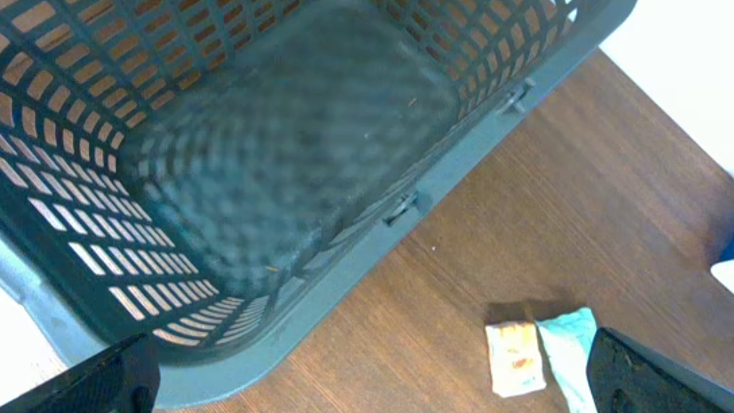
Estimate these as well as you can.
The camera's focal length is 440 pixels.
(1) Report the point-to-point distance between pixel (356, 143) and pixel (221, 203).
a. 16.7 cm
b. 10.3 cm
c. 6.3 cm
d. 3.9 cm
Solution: a
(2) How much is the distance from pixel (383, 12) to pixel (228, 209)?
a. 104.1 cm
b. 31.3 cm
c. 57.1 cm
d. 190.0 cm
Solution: b
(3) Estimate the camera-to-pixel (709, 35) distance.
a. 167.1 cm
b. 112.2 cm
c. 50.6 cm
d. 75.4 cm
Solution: c
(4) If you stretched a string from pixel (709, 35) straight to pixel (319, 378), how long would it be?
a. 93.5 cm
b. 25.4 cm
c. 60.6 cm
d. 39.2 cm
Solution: c
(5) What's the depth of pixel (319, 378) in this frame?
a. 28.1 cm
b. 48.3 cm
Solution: b
